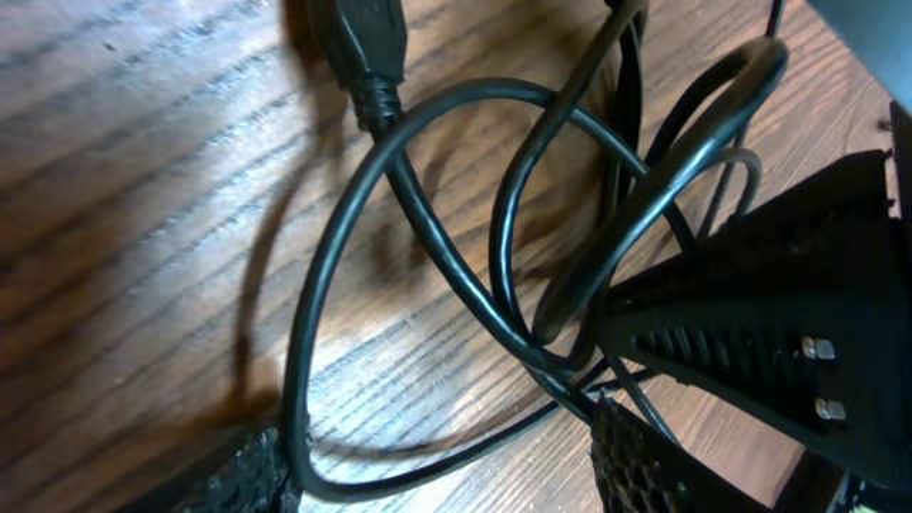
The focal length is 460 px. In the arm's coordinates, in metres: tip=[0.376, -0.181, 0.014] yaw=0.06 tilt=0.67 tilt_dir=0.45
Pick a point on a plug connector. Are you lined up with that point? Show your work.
Plug connector: pixel (362, 42)
Going straight down, the gripper lands at: (392, 374)
Offset right in the picture ~ -0.012 m
Offset up in the picture ~ 0.073 m
Picture right, in the arm's axes = (cos(yaw), sin(yaw)) = (cos(0.06), sin(0.06)) = (0.998, 0.060)
Picture up, in the arm's axes = (-sin(yaw), cos(yaw)) = (-0.060, 0.998)
Move = offset right * picture right + offset up * picture up = -0.012 * (0.998, 0.060) + 0.073 * (-0.060, 0.998) = (-0.016, 0.072) m
New position = tip + move = (0.376, -0.181) + (-0.016, 0.072) = (0.360, -0.109) m
Distance to move = sqrt((-0.016)**2 + 0.072**2) = 0.074 m
Lined up (within 0.02 m)? 0.074 >= 0.02, so no
